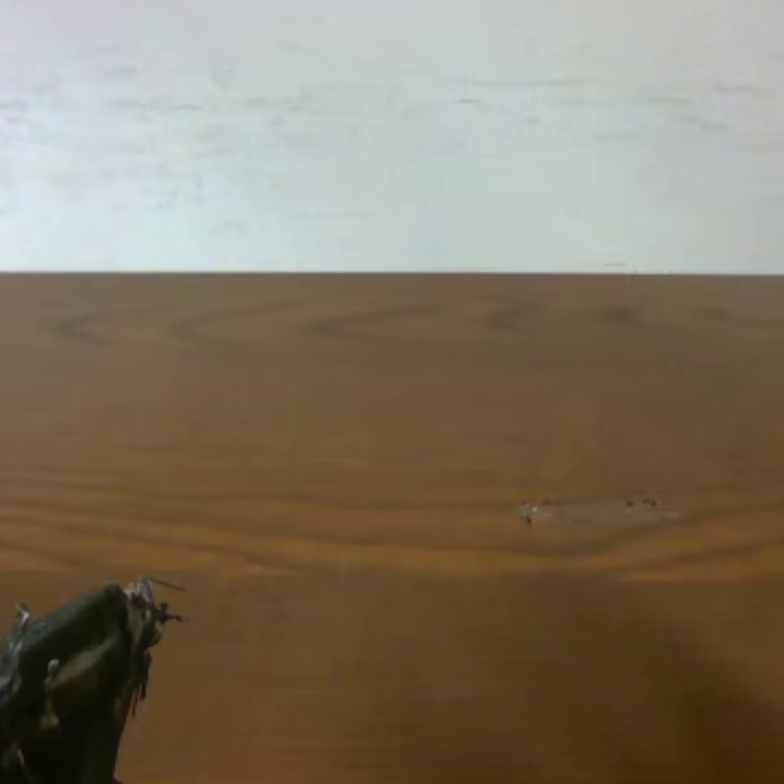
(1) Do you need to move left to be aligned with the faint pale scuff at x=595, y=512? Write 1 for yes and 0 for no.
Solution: 0
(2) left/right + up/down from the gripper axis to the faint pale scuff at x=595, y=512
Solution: 2.3 inches right, 5.3 inches down
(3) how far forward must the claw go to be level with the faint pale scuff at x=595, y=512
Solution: around 9.0 inches
